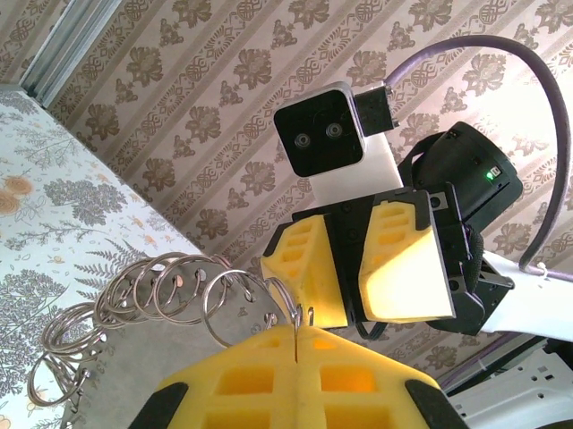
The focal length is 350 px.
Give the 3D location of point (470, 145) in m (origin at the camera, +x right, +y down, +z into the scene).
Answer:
(0.123, -0.048, 0.236)

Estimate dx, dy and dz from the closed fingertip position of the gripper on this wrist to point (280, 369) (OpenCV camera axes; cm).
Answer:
(-0.4, -0.4, -2.5)

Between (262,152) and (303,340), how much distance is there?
1.937 feet

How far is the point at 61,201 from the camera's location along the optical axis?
0.470 m

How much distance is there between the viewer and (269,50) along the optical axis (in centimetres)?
59.2

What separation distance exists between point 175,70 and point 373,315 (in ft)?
2.041

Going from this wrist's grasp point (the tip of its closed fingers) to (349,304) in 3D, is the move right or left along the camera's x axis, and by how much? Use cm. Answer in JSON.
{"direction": "right", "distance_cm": 3.0}

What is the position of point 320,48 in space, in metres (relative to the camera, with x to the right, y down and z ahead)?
(0.051, -0.281, 0.584)

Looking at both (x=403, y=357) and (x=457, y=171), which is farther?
(x=403, y=357)

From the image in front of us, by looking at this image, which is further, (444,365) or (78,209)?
(444,365)

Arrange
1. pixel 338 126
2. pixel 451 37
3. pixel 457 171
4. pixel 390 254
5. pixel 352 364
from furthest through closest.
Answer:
pixel 451 37 → pixel 457 171 → pixel 338 126 → pixel 390 254 → pixel 352 364

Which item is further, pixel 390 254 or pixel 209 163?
pixel 209 163

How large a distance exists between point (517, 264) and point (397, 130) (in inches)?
13.92

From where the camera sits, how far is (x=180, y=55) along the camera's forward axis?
1.987 feet

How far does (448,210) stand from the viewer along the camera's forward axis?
0.609 ft

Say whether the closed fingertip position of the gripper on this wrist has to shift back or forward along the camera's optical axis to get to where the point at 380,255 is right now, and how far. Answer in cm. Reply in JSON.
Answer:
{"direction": "forward", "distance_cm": 3.0}

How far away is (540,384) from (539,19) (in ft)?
1.762

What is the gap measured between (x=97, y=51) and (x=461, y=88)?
0.639 metres

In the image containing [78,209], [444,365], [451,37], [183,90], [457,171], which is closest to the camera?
[457,171]

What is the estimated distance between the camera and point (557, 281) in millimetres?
314

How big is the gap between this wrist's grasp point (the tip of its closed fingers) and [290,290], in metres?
0.033

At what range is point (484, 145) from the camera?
9.13 inches

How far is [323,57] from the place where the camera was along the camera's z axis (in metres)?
0.589

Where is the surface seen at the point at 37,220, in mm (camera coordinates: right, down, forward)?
(-307, 6, 420)

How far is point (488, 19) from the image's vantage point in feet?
1.808

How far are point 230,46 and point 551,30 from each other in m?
0.519

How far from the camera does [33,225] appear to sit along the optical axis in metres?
0.412
